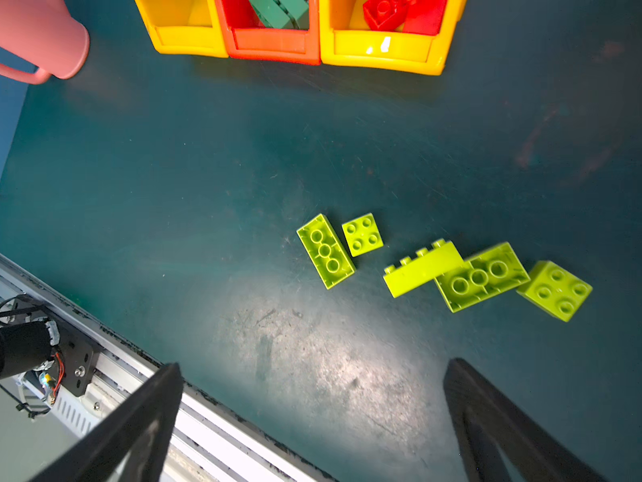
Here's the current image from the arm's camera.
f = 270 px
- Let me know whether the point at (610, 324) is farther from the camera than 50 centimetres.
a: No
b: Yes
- a: No
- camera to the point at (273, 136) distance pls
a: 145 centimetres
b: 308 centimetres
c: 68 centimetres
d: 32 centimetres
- d: 32 centimetres
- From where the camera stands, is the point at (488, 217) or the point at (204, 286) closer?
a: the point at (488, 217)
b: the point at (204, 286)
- a: the point at (488, 217)
